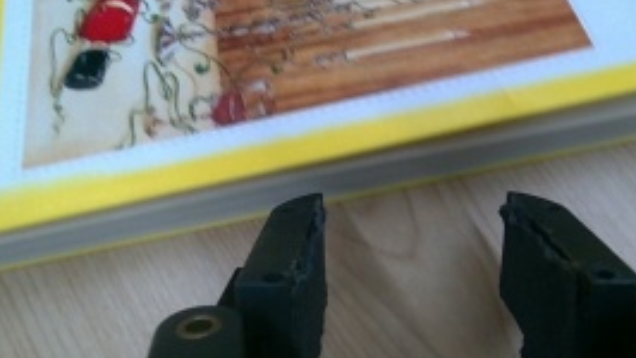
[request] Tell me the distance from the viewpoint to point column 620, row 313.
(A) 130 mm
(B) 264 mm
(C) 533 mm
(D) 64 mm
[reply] D
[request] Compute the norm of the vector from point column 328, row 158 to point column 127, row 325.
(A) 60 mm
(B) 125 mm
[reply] A
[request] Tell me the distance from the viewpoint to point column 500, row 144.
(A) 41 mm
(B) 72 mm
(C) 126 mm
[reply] C
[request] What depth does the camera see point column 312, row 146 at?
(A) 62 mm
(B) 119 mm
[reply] B
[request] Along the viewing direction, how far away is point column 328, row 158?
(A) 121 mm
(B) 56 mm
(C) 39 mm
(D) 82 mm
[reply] A
